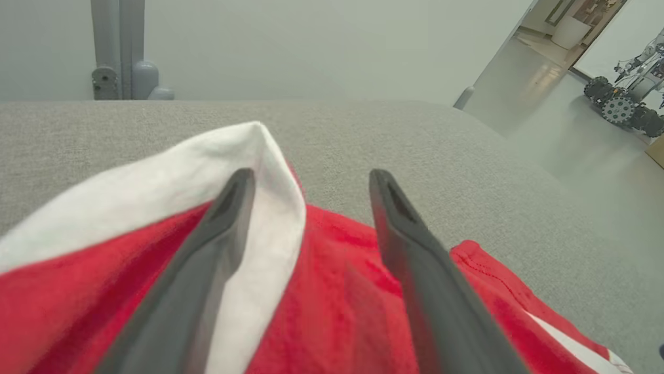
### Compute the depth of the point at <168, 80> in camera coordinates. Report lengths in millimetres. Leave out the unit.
536

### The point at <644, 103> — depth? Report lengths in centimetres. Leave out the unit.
252.2

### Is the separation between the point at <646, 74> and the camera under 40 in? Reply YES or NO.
NO

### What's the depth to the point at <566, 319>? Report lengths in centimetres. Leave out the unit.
25.7

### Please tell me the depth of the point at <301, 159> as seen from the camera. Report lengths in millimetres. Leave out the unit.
263

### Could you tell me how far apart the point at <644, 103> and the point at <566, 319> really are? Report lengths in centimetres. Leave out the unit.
325.4

